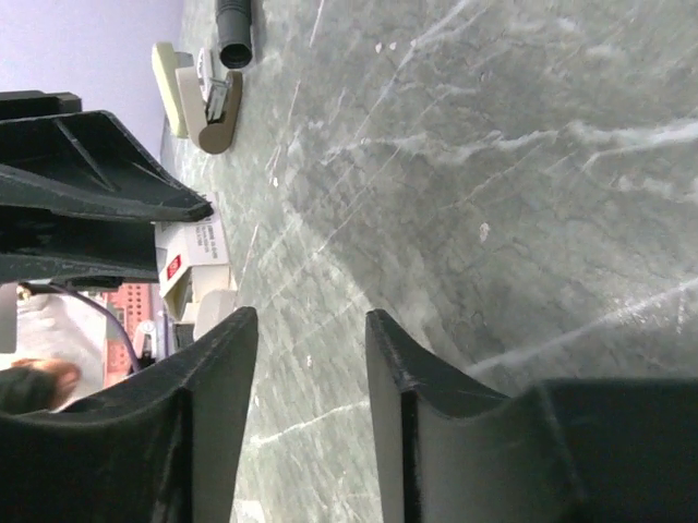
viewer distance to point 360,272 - 0.191 meters
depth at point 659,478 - 0.030 meters
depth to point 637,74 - 0.095 meters
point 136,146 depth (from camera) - 0.205 meters
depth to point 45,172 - 0.190 meters
